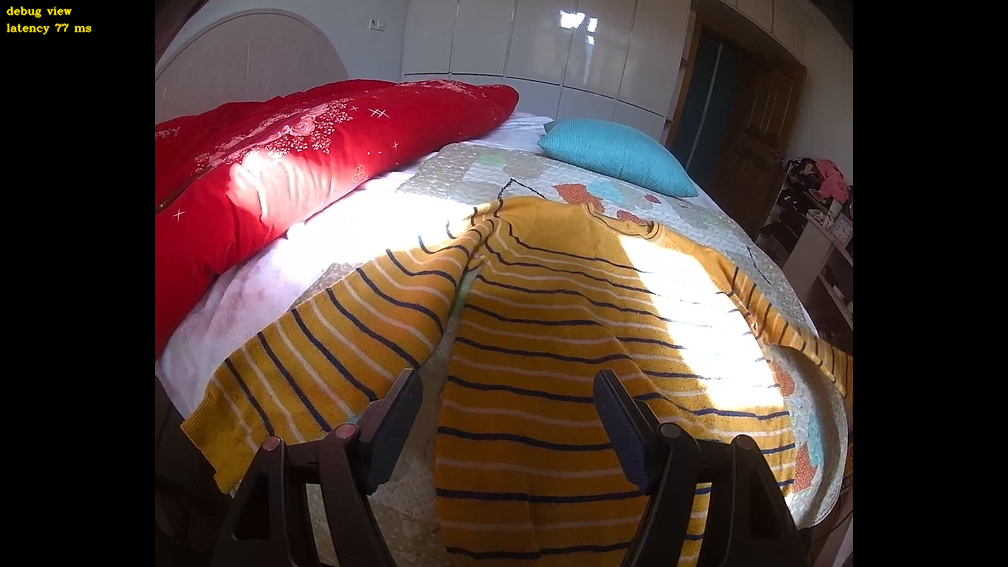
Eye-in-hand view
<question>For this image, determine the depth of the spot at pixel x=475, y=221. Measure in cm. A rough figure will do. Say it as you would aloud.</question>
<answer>Thirty-eight centimetres</answer>
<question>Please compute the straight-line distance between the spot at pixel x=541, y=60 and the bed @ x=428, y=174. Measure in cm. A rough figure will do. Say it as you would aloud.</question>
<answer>One hundred eighty-four centimetres</answer>
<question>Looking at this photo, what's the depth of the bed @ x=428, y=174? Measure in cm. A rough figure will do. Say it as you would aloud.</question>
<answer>Fifty centimetres</answer>
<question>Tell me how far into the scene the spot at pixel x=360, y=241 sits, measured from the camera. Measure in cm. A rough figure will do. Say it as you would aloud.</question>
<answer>Thirty-three centimetres</answer>
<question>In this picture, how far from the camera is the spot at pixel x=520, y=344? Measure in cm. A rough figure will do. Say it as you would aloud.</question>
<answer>Twenty-four centimetres</answer>
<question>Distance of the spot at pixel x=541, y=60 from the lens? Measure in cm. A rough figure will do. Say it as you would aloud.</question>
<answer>One hundred fifty-eight centimetres</answer>
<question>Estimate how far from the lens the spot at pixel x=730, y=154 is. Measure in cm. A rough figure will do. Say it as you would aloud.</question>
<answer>Two hundred eleven centimetres</answer>
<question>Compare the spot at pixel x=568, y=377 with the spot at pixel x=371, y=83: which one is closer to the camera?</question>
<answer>The spot at pixel x=568, y=377</answer>
